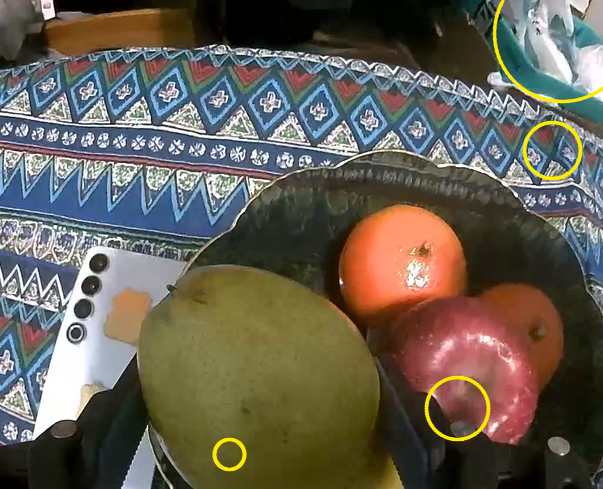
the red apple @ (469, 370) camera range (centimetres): 10.7
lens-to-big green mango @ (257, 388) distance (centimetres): 7.6
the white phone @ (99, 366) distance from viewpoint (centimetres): 16.1
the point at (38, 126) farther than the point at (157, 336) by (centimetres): 12.3
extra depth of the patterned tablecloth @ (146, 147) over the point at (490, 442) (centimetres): 15.2
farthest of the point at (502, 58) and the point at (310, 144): point at (502, 58)
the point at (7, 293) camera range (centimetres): 17.3
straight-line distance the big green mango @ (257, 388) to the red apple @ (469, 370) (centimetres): 7.5
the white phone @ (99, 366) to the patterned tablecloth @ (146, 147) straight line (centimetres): 14.3
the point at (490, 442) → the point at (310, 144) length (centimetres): 20.5
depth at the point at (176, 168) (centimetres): 21.9
